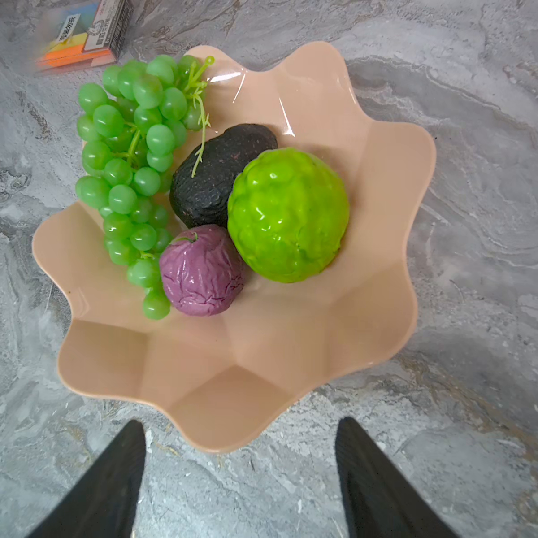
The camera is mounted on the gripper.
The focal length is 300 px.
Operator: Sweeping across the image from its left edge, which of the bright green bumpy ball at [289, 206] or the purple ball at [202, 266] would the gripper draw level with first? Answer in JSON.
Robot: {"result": "the purple ball"}
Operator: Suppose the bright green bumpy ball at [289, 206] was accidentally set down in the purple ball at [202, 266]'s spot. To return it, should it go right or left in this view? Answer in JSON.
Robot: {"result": "right"}
